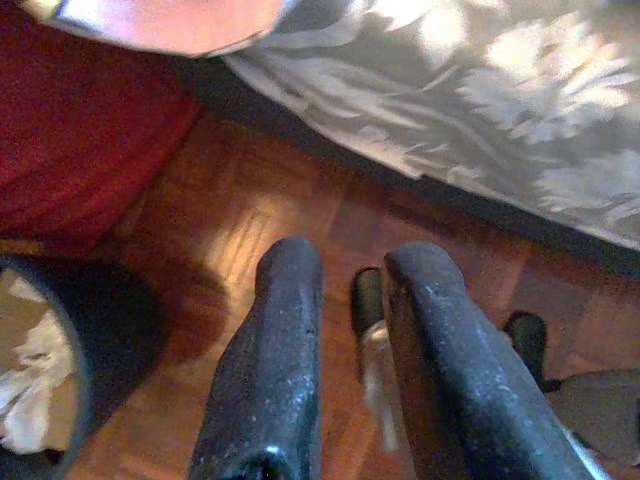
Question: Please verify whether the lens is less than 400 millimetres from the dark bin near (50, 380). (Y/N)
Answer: N

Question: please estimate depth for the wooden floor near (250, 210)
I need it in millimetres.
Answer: Depth: 658 millimetres.

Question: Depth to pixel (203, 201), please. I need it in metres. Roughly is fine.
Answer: Close to 0.66 metres.

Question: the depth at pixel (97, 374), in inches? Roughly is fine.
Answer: The depth is 16 inches.

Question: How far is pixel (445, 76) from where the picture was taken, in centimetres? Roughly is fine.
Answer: About 29 centimetres.

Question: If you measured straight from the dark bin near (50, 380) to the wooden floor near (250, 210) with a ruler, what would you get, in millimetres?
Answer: 350 millimetres

